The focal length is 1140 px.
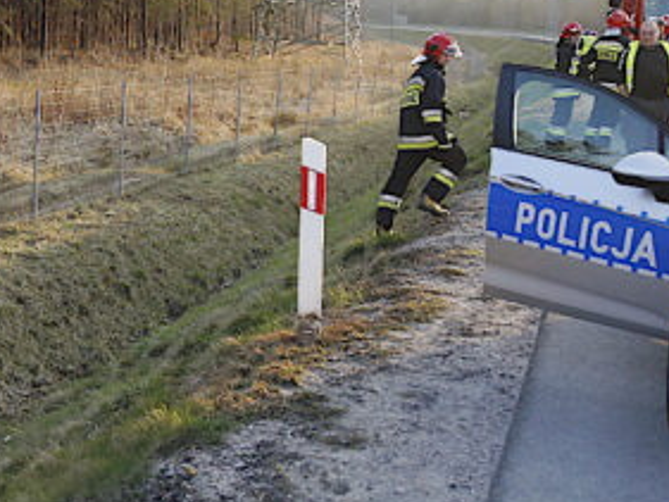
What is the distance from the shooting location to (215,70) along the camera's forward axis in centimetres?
4172

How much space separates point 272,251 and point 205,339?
6238mm

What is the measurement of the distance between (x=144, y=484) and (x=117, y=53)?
4642cm

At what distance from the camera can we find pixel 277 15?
57644 millimetres

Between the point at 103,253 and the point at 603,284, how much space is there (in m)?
8.06

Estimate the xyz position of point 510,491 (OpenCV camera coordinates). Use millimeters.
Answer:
(754, 1058, 5216)

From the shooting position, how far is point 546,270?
677 cm

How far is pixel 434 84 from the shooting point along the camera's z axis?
11080 mm

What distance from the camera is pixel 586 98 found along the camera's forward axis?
6959mm

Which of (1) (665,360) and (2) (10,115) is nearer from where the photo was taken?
(1) (665,360)

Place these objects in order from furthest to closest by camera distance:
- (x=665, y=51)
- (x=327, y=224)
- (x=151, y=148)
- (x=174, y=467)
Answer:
(x=151, y=148), (x=327, y=224), (x=665, y=51), (x=174, y=467)

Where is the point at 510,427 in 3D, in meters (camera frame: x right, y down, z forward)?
(0.87, 0.90, 6.04)

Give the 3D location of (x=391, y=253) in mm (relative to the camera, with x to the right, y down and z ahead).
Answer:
(503, 23, 10840)

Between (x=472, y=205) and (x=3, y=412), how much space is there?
5605 millimetres

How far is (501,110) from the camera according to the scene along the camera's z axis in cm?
726

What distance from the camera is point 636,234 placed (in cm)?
647

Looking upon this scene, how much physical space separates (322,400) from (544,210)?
1.67 meters

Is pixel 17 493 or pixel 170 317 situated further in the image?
pixel 170 317

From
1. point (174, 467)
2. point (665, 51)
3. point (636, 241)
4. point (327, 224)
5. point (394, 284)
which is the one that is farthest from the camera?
point (327, 224)

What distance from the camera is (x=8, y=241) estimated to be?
13.1 metres

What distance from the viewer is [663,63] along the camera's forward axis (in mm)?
12149

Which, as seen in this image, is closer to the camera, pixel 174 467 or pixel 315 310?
pixel 174 467

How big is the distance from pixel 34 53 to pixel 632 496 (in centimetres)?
4390
